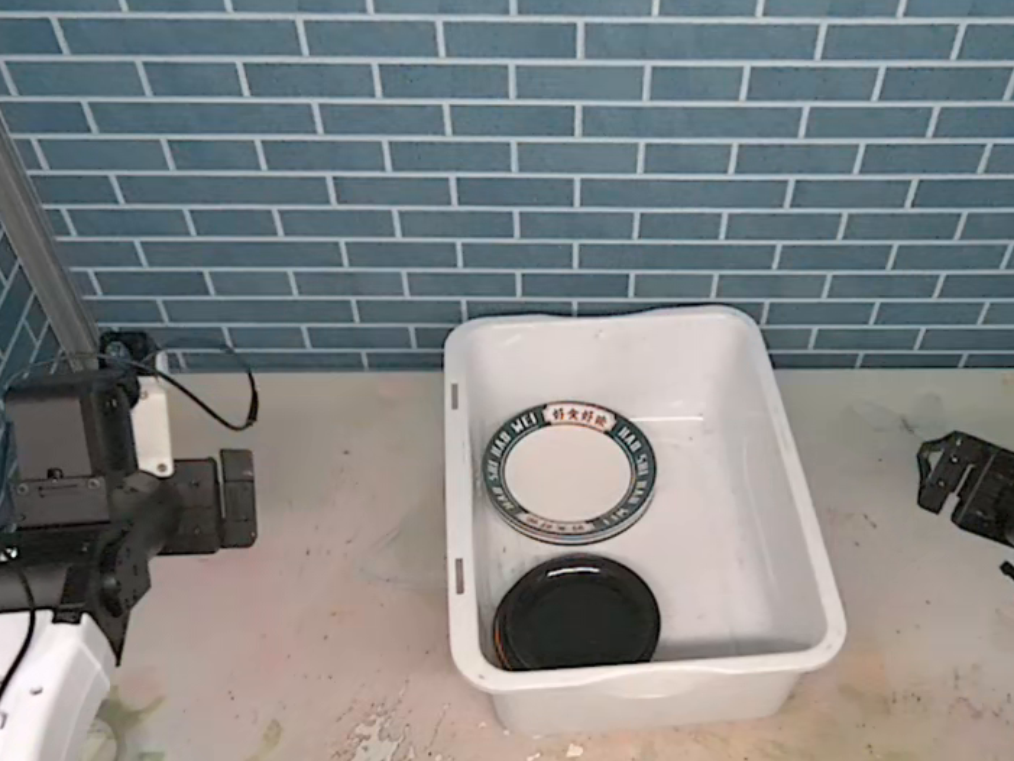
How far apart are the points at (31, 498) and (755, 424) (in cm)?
65.2
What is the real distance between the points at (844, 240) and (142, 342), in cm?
74.3
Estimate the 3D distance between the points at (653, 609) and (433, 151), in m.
0.49
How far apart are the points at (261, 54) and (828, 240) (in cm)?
59.6
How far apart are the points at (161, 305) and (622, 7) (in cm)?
61.7
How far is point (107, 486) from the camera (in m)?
0.58
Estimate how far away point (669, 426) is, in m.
1.17
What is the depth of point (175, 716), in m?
0.96
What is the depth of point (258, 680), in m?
0.99
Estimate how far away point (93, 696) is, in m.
0.52
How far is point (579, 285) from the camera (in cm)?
117.6
